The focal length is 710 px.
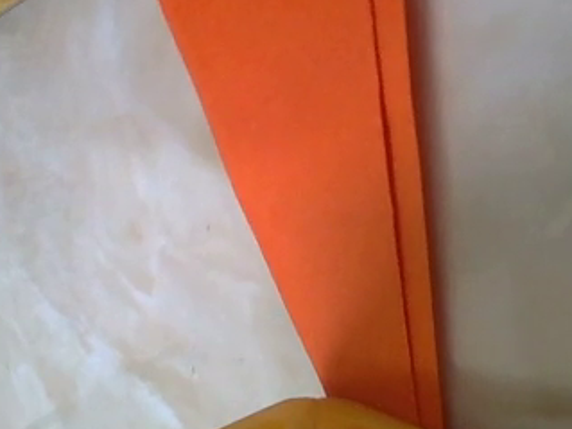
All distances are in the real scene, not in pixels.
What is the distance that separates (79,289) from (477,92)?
0.110 metres

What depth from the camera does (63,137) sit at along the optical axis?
0.463 feet

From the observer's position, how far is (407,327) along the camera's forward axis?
0.265 feet

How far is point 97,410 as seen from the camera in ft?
0.530

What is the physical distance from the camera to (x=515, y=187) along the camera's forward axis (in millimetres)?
67

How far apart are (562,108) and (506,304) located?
2.1cm

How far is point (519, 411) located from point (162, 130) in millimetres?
68

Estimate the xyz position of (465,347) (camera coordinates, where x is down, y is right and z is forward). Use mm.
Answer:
(14, 20, 77)

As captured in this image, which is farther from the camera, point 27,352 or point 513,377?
point 27,352

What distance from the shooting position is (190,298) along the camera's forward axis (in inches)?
4.68

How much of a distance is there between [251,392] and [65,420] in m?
0.087

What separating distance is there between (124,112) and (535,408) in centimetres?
8.1

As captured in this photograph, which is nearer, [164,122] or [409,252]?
[409,252]

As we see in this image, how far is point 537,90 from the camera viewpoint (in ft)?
0.207

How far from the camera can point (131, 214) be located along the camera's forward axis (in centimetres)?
12.7

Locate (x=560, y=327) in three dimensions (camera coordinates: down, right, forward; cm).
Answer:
(1.1, 2.6, 6.8)

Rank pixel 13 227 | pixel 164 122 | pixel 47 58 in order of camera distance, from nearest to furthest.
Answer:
pixel 164 122 < pixel 47 58 < pixel 13 227

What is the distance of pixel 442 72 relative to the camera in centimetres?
7.0

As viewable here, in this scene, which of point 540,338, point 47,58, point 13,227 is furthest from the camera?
point 13,227

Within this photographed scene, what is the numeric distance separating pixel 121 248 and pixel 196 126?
3.9 centimetres

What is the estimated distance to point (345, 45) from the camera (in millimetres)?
76

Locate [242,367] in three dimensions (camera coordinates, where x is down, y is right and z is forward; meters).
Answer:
(0.024, -0.007, 0.112)
